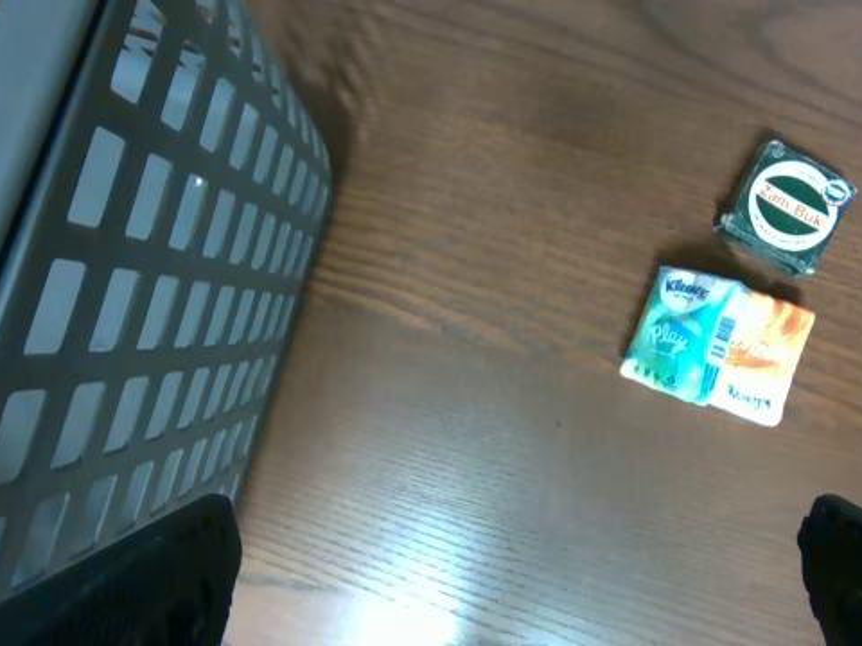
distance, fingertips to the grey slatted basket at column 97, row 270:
14.8 cm
